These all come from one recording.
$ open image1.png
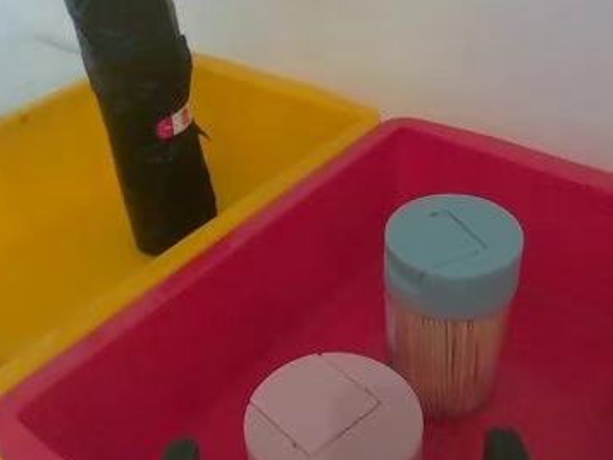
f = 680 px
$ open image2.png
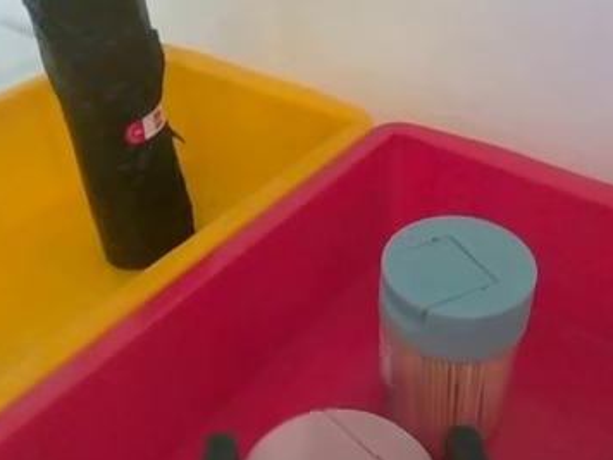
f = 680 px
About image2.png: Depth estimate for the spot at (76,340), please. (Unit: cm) The range from the camera to the spot at (76,340) is 21.6 centimetres.
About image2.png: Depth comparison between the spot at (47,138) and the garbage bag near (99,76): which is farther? As for the spot at (47,138) and the garbage bag near (99,76), the farther away is the spot at (47,138).
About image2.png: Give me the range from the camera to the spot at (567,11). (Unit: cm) The distance from the camera to the spot at (567,11) comes out to 30.1 centimetres.
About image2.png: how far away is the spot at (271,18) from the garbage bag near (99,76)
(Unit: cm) Between the garbage bag near (99,76) and the spot at (271,18), the distance is 16.0 centimetres.
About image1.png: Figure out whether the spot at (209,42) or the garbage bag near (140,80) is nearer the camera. Comparing the garbage bag near (140,80) with the spot at (209,42), the nearer to the camera is the garbage bag near (140,80).
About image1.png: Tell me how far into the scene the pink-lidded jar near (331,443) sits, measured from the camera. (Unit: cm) The depth of the pink-lidded jar near (331,443) is 17.7 centimetres.
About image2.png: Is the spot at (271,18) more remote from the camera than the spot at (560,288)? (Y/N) Y
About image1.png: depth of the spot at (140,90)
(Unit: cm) The z-distance from the camera to the spot at (140,90) is 31.8 centimetres.
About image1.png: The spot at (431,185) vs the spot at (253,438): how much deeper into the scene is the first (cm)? Along the optical axis, the spot at (431,185) is offset behind the spot at (253,438) by 16.3 centimetres.
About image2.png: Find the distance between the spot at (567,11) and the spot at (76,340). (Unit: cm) The spot at (567,11) and the spot at (76,340) are 24.2 centimetres apart.
